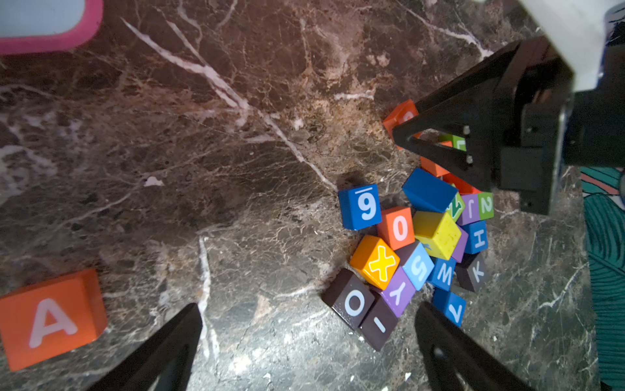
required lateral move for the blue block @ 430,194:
right
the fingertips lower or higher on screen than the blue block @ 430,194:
lower
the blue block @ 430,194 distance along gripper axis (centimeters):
11.6
